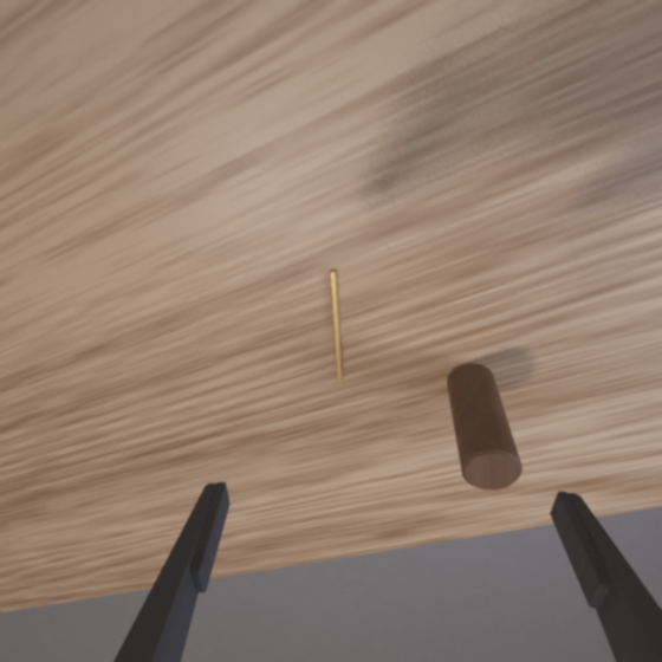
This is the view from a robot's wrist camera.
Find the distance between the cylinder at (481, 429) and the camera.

Roughly 21.2 cm from the viewpoint.

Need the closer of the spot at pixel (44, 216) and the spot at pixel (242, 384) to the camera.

The spot at pixel (44, 216) is closer to the camera.

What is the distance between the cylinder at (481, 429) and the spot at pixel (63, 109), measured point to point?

24.1 cm

